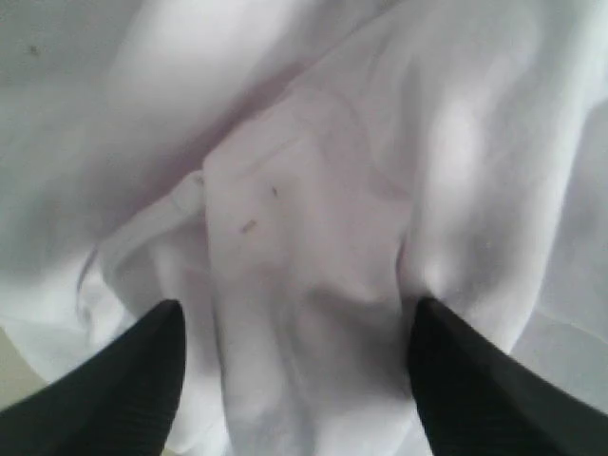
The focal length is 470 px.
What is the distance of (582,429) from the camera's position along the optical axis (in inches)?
2.58

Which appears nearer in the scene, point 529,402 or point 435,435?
point 529,402

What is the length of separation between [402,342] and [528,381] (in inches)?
1.53

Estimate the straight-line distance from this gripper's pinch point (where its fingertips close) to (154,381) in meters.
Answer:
0.039

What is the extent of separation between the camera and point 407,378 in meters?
0.123

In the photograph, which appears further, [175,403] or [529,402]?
[175,403]

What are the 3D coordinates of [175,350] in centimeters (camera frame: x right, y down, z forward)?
(-2.8, 3.2, 10.5)

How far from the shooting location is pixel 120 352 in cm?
8.8

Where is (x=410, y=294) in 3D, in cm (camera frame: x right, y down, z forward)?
(2.6, 2.1, 11.4)

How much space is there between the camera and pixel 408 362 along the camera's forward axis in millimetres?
120

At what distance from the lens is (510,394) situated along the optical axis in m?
0.076

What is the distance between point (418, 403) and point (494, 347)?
0.030m

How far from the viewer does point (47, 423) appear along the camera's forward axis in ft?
0.215

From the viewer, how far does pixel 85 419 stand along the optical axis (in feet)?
0.219

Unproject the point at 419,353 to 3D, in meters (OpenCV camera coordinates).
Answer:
(0.028, 0.035, 0.112)

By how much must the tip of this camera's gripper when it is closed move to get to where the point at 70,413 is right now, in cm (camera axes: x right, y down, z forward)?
(-3.3, -0.2, -5.2)

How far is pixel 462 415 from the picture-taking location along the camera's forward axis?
0.089m

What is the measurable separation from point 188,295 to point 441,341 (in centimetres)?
6.4

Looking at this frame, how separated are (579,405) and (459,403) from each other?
0.022 meters

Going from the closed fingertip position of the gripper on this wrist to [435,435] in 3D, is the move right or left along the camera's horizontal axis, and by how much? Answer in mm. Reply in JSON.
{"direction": "right", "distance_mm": 29}

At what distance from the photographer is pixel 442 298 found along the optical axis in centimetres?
11.3
